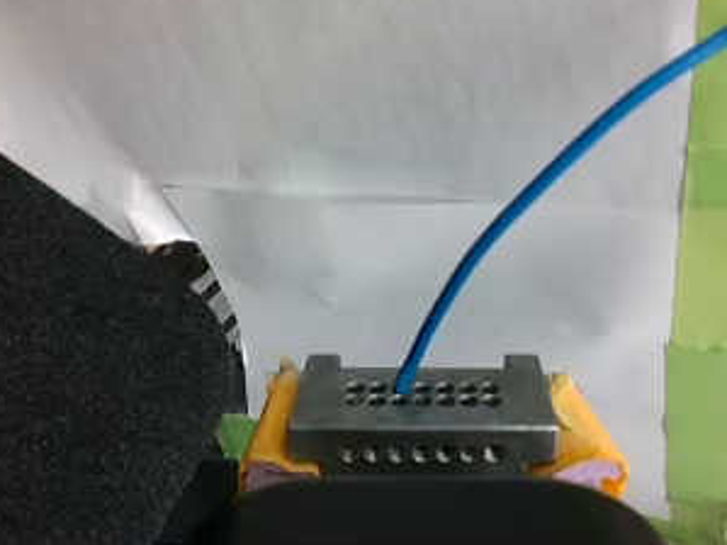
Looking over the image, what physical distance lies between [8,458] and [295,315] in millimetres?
160

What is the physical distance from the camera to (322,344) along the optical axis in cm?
42.9

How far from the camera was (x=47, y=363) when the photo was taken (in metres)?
0.394

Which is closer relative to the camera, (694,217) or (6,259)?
(694,217)

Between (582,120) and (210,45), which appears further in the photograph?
(210,45)

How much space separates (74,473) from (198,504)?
7.18 inches

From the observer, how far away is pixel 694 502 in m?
0.360

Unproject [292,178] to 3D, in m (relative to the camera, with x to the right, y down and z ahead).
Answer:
(-0.034, -0.046, 0.364)

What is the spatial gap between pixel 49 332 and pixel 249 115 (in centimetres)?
16.2

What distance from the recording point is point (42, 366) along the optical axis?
39.2 cm

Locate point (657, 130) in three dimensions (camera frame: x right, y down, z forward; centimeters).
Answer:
(10.3, -5.0, 25.3)

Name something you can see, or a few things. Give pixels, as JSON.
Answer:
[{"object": "blue cable", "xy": [540, 181]}]

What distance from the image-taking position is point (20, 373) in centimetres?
38.4

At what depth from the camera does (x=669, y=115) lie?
24.8cm

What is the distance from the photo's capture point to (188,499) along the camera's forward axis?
1.794 feet

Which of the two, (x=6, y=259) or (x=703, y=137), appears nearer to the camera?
(x=703, y=137)

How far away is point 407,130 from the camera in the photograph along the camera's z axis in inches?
12.26

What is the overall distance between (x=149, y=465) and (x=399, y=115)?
9.29 inches
